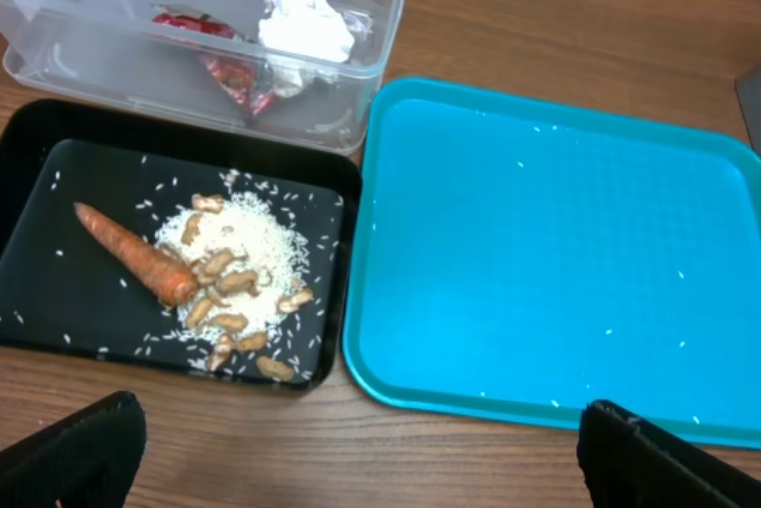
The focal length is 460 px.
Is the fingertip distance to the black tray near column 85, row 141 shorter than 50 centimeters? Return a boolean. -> true
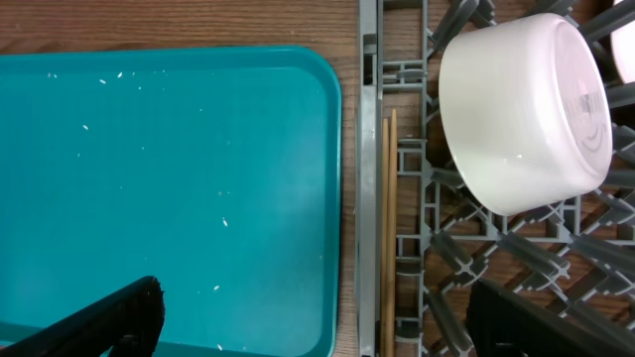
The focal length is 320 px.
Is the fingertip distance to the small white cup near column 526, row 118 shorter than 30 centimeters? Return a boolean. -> true
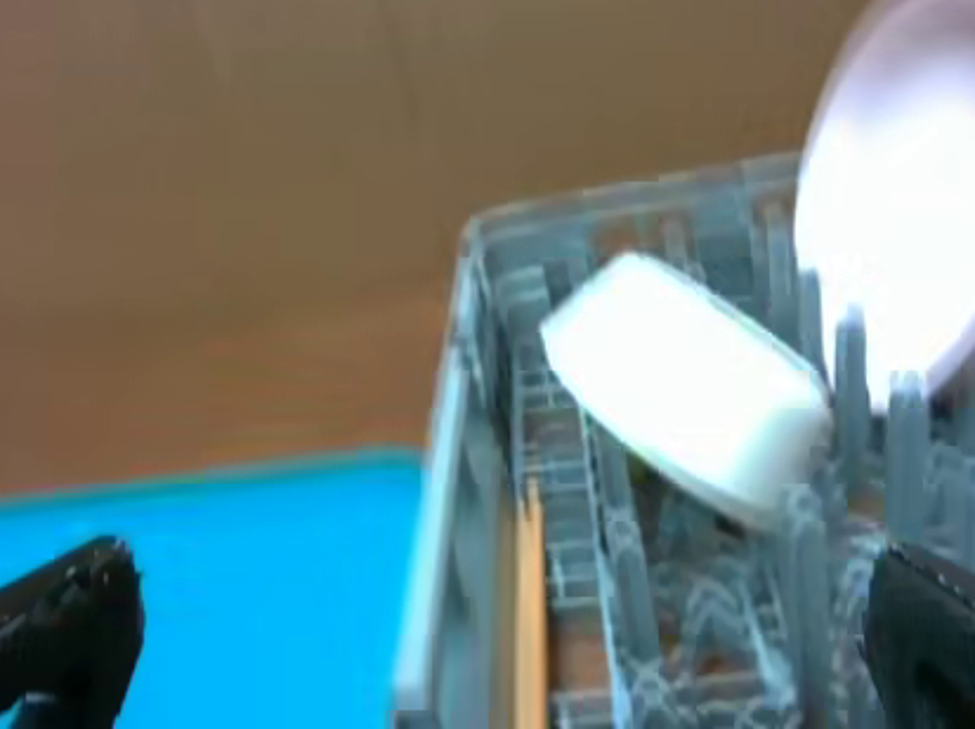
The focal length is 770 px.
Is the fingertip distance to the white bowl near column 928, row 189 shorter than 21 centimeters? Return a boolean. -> false
